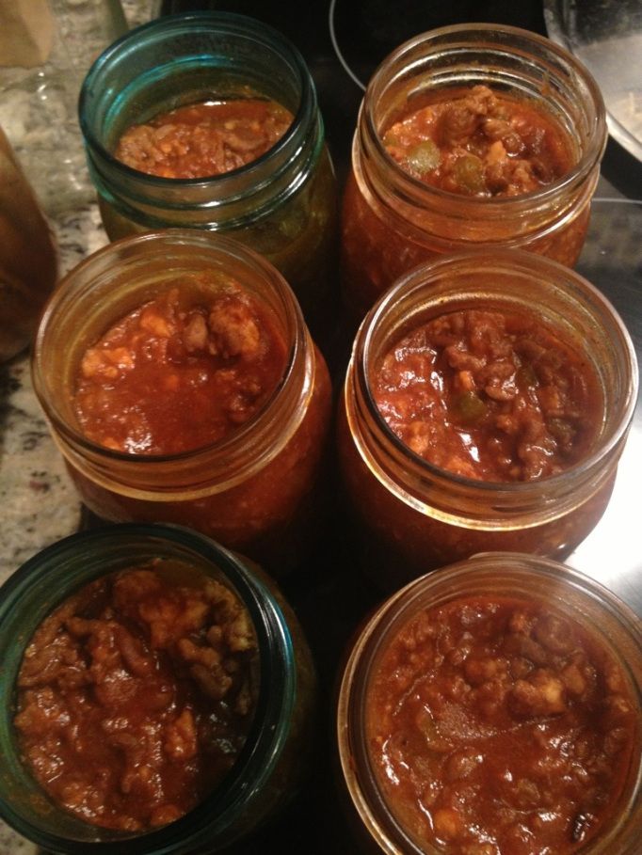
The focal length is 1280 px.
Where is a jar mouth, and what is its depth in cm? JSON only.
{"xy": [456, 300], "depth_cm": 40.3}
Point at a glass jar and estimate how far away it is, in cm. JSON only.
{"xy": [219, 472], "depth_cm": 37.0}
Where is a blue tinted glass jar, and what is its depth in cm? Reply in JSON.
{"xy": [237, 196], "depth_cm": 39.4}
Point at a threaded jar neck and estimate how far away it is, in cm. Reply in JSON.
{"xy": [507, 295], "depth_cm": 40.1}
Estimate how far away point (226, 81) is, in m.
0.448
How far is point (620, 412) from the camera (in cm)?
36.1
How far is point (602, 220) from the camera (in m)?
0.534
